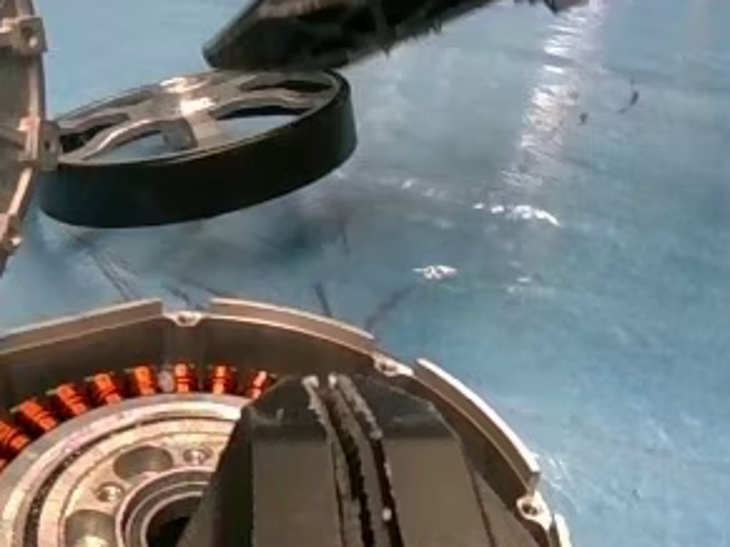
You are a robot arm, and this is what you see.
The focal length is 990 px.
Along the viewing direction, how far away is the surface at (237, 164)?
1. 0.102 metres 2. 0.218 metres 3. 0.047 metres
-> 2
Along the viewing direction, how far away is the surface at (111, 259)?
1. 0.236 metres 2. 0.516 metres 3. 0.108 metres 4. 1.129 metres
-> 1
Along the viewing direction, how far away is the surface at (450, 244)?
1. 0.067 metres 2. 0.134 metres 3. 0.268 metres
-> 3
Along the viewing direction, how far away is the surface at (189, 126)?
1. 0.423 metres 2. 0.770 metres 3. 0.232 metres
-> 3
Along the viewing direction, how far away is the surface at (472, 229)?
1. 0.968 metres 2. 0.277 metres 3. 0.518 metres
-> 2
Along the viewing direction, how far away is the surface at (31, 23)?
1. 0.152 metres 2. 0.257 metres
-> 1
